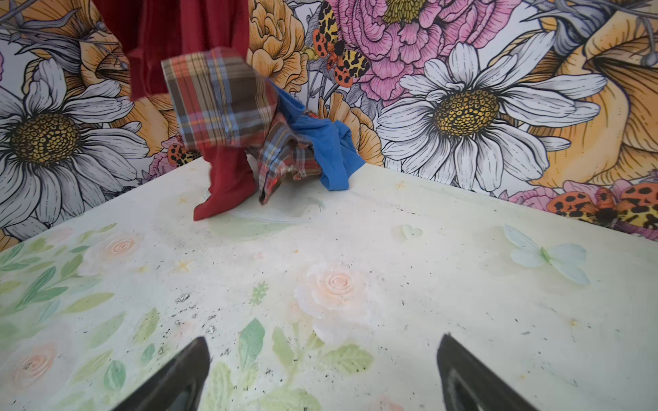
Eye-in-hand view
Is the separation between the plaid cloth at (224,100) and the tool tip below 74 cm?
Answer:
Yes
how far left right up down to get on the plain red soft cloth at (211,29)
(in centimetres) Use signs: + is right and up.
Answer:
(-14.3, 15.9)
For this image, determine the depth of the blue cloth at (337,156). (in centimetres)
Answer:
47.9
What's the left-right separation from the fingertips to the blue cloth at (337,156), in centimetres? Count right as positive.
Answer:
3.5
How far is the plain red soft cloth at (211,29) beyond where the jaws currently end, along the gripper axis, in centimetres?
Answer:
31.6
